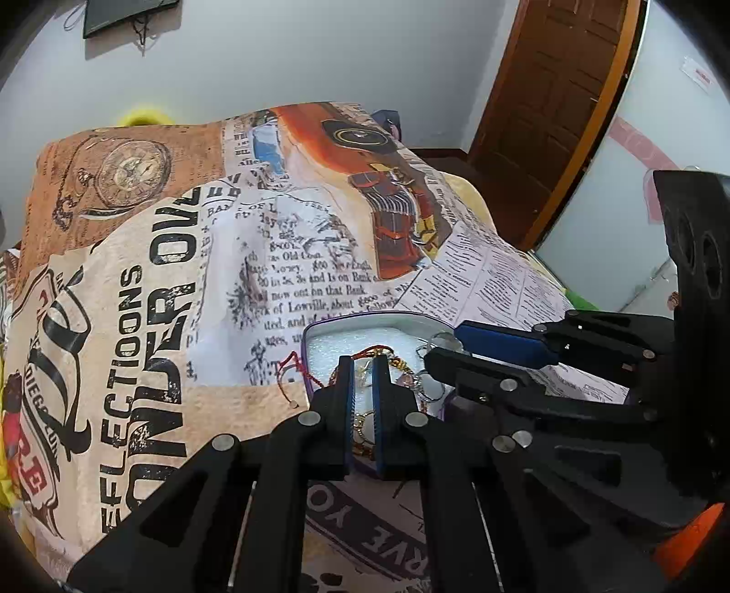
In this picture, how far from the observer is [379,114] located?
117.5 cm

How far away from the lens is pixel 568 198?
0.876m

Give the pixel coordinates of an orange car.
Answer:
(388, 182)

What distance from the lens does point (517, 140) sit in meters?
1.455

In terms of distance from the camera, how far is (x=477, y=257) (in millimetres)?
254

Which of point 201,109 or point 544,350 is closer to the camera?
point 544,350

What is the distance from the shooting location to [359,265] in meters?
0.228

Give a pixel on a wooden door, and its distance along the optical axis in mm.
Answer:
[547,114], 1181 mm

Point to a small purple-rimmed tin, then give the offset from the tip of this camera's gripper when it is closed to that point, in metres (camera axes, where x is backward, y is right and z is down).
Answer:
[320,324], offset (-0.030, -0.026, -0.017)

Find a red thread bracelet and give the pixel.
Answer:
[381,351]

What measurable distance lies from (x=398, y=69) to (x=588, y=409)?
1.650 meters

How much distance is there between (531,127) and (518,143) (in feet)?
0.496

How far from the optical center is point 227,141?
457 mm

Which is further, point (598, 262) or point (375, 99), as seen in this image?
point (375, 99)

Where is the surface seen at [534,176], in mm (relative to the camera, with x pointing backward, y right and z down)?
(-1451, 1083, -752)

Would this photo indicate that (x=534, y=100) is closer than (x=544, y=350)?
No

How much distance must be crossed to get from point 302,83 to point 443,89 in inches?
36.60

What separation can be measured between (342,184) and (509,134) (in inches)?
69.00

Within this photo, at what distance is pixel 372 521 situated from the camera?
0.115 metres

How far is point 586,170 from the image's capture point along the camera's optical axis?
75.9 cm

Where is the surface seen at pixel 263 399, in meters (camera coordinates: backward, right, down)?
(-0.152, -0.062, 0.063)
